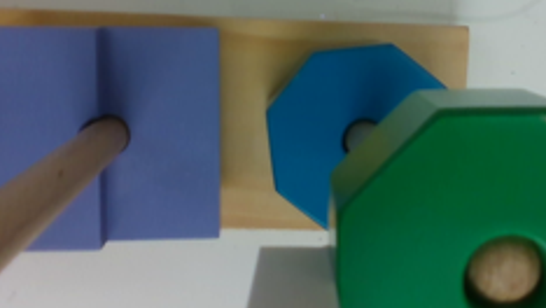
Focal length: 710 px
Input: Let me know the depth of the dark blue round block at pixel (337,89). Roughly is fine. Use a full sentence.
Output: The z-distance from the camera to the dark blue round block at pixel (337,89) is 10 inches.
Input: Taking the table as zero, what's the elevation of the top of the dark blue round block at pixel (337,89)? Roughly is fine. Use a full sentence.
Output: The top of the dark blue round block at pixel (337,89) is 2 inches above the table.
